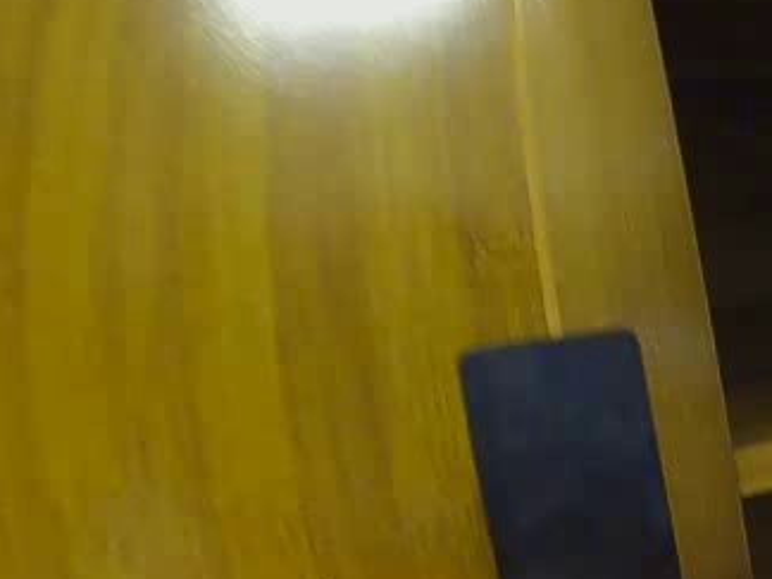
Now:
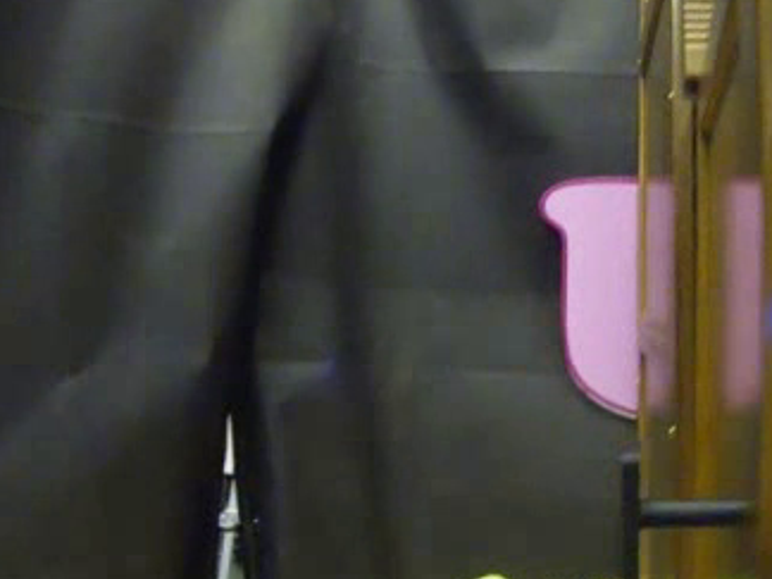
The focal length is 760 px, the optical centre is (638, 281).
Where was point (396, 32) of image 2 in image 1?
out of view
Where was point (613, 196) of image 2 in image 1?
hidden
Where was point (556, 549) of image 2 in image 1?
out of view
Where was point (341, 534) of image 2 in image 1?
out of view
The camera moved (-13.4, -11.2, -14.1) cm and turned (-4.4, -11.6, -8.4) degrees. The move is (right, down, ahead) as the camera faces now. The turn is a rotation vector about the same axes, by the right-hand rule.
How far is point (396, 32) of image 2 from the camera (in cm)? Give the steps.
Match in image 1: out of view, so can't triangulate
Estimated depth ~ 80.5 cm
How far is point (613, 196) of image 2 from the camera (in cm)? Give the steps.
Match in image 1: hidden, so can't triangulate
Estimated depth ~ 83.5 cm
